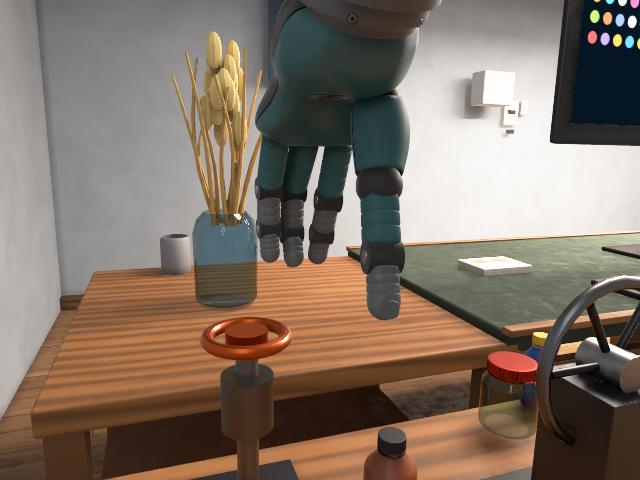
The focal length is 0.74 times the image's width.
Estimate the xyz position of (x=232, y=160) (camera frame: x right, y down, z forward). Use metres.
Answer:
(-0.247, -0.225, 1.343)

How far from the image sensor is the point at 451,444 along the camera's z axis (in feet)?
2.567

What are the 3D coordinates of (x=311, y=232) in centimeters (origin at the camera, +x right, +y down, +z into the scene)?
(-0.6, -0.5, 32.2)

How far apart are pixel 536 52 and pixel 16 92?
4291 millimetres

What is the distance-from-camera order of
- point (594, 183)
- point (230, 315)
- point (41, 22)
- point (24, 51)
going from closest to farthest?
point (230, 315)
point (24, 51)
point (41, 22)
point (594, 183)

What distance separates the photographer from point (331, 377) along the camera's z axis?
41.41 inches

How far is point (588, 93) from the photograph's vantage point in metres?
1.863

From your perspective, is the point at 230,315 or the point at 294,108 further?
the point at 230,315

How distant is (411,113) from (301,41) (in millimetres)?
4223

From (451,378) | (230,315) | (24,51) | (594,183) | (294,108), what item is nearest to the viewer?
(294,108)

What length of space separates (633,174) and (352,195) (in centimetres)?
334.3

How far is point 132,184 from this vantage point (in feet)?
11.663

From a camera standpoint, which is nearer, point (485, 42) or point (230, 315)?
point (230, 315)

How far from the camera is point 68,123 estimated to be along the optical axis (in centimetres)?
334.4

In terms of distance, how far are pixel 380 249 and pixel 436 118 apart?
14.252ft

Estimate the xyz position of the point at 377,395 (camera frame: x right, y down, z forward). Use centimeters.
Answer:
(22.3, 60.2, 184.2)

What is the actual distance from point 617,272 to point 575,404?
152.3 centimetres

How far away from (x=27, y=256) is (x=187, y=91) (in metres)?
1.638

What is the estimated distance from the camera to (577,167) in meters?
4.937

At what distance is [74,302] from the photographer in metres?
3.497

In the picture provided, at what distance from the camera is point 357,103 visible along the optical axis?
22.9cm

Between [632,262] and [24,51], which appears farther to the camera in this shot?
[24,51]

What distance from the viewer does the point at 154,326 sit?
4.172ft
